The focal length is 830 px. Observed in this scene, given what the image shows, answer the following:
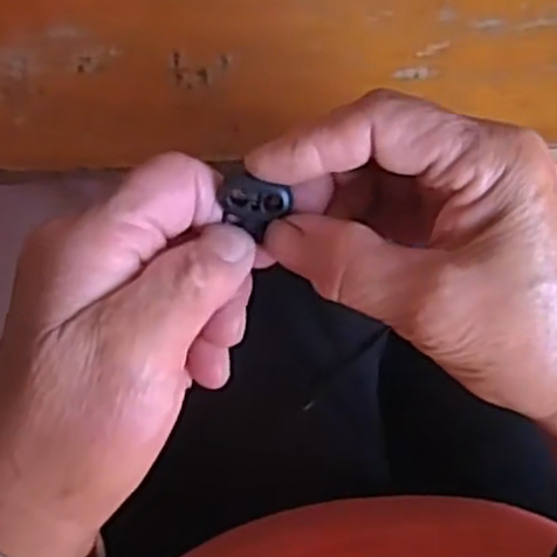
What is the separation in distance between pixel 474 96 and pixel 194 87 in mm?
112

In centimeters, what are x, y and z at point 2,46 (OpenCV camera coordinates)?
(-10.8, -9.3, 35.4)

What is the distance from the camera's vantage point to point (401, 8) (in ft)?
1.100

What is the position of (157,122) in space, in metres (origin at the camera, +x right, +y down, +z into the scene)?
(-0.046, -0.062, 0.341)

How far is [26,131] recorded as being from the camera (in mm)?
345

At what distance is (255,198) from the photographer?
260 mm

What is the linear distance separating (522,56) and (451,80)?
3.1cm

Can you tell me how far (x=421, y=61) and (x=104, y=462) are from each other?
19.8cm

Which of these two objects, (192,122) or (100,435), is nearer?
(100,435)

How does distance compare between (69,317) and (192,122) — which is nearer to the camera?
(69,317)

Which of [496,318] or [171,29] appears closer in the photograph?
[496,318]

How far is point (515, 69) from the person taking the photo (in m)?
0.323

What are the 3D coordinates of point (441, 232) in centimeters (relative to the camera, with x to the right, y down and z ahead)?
(4.8, -1.4, 23.7)

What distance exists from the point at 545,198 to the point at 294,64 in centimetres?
14.4

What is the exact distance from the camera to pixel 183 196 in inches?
10.05

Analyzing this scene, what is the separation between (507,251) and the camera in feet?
0.730

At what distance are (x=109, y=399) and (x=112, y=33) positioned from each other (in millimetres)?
184

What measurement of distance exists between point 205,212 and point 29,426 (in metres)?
0.080

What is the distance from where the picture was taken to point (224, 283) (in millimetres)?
249

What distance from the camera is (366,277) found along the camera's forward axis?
0.238 metres

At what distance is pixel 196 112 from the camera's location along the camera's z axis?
34.0cm
